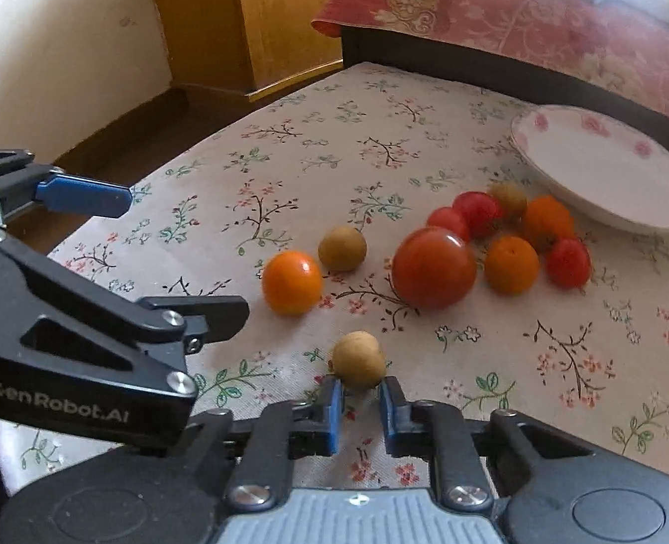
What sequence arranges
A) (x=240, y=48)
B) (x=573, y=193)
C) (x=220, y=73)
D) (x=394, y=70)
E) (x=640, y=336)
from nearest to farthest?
(x=640, y=336) < (x=573, y=193) < (x=394, y=70) < (x=240, y=48) < (x=220, y=73)

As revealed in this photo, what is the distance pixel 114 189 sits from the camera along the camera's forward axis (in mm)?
170

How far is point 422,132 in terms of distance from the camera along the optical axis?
32.1cm

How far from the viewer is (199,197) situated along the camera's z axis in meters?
0.282

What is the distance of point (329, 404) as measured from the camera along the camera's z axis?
0.352 feet

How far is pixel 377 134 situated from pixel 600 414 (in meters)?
0.281

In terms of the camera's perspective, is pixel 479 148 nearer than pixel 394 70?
Yes

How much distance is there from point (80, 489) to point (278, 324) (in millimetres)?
151

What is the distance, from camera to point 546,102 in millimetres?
342

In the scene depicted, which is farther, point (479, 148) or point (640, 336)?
point (479, 148)

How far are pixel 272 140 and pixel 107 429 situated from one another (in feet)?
1.007

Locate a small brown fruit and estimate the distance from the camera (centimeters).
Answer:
(359, 364), 15.7 centimeters

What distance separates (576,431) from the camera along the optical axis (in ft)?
0.448

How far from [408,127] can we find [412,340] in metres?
0.227

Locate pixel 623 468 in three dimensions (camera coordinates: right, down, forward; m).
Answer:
(0.057, 0.038, 0.049)

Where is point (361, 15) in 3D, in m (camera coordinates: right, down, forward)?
(0.029, -0.340, 0.405)

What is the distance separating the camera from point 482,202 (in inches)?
8.32

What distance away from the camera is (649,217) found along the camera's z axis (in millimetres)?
210
